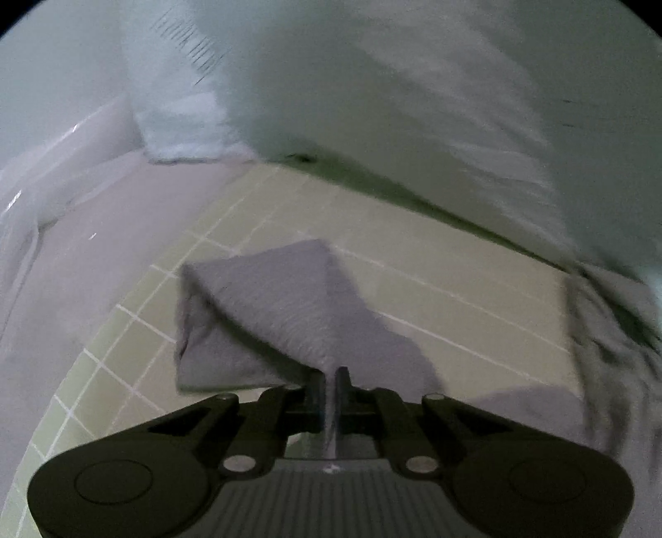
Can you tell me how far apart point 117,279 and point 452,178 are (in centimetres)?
30.8

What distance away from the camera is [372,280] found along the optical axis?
0.786ft

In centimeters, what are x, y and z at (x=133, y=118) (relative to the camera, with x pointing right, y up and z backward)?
(-23.5, 21.3, -25.9)

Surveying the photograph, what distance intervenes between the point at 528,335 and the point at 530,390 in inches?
2.09

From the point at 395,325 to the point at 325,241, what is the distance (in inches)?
3.62

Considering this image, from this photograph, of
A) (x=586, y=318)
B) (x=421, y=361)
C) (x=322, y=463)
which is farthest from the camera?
(x=586, y=318)

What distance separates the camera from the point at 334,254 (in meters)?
0.248

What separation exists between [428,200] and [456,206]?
0.030 m

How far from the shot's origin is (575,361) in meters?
0.219

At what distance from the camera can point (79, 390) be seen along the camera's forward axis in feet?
0.503

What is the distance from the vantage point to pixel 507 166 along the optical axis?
0.227 m

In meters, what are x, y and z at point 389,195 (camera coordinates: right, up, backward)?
(0.060, 0.109, -0.307)

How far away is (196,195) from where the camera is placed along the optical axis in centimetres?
27.5

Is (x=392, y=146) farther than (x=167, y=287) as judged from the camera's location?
Yes

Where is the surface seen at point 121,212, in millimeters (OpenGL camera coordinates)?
(-216, 89, -252)

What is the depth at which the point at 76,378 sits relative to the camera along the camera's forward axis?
158 mm

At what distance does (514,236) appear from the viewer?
27.5cm

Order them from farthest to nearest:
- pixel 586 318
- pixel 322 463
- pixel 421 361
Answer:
pixel 586 318, pixel 421 361, pixel 322 463

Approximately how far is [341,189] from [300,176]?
47 millimetres

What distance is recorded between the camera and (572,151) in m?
0.190

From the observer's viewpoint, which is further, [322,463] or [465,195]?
[465,195]

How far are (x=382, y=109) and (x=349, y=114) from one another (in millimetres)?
32

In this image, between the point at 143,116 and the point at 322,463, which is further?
the point at 143,116
